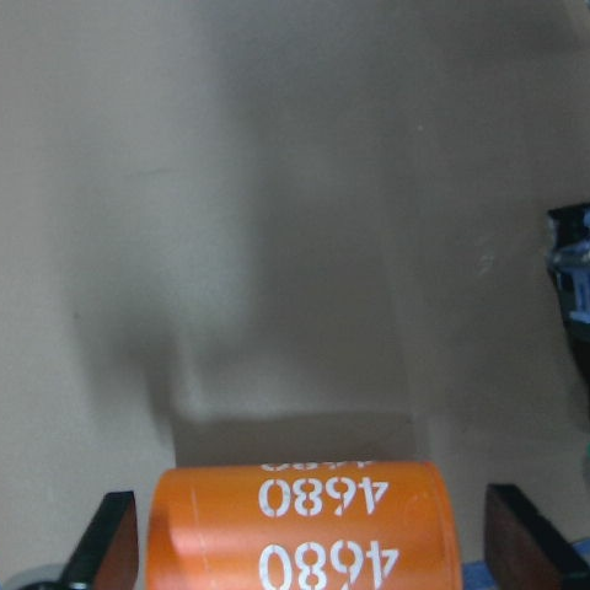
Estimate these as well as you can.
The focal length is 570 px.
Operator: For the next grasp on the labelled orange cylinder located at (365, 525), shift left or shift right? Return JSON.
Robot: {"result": "right"}
